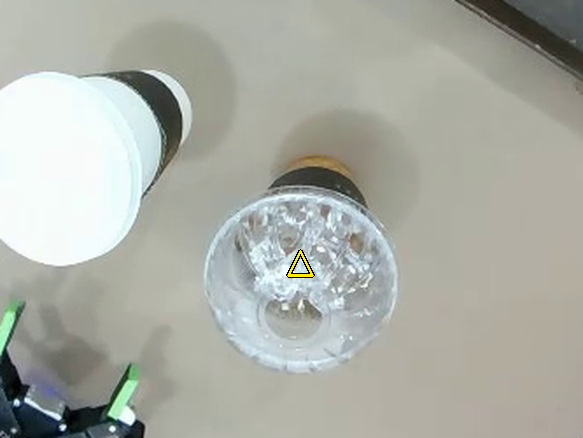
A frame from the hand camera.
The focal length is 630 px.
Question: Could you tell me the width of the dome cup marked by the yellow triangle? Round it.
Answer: 9 cm

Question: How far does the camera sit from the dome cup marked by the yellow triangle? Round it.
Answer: 27 cm

